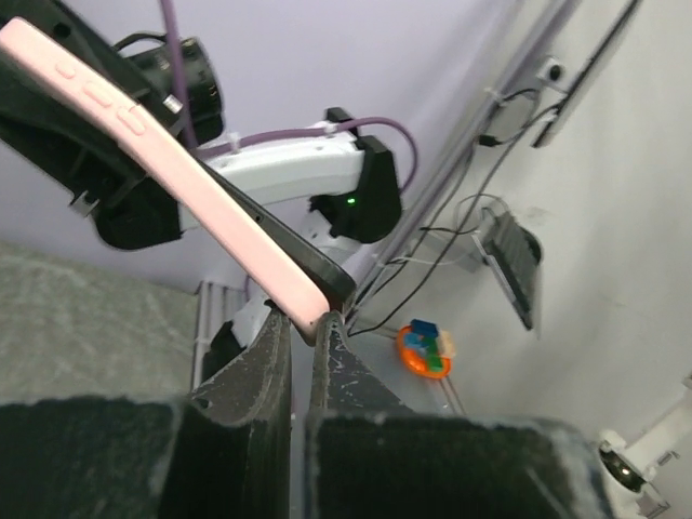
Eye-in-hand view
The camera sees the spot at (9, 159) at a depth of 68 cm.
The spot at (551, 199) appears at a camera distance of 119 cm.
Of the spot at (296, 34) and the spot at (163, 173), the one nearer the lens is the spot at (163, 173).
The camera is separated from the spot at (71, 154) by 22 cm.
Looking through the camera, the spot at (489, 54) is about 81 cm away.
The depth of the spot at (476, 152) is 86 cm.
